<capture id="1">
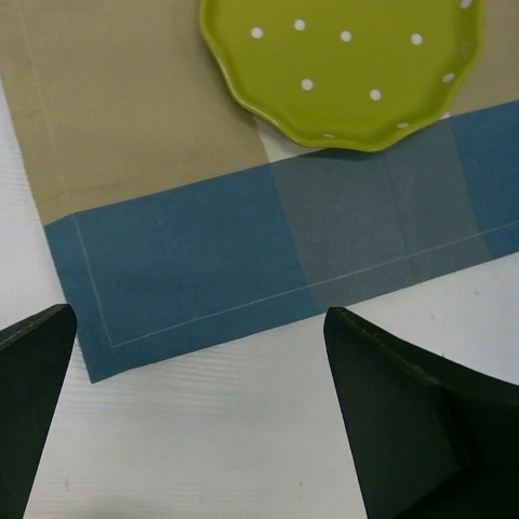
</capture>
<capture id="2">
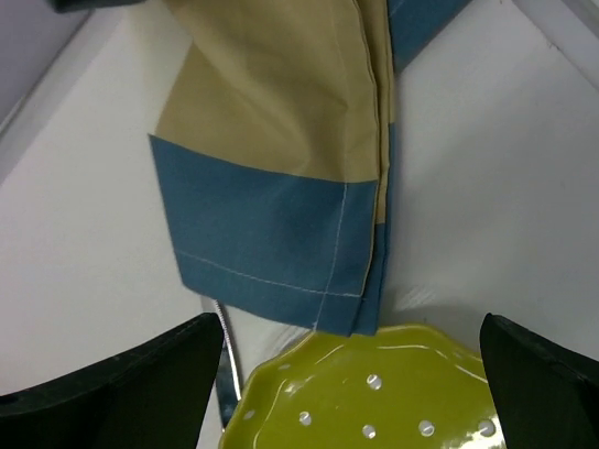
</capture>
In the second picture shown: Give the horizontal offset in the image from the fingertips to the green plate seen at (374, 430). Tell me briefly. For the green plate seen at (374, 430): 0.014 m right.
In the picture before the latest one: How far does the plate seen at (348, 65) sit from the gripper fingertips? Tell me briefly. My estimate: 0.226 m.
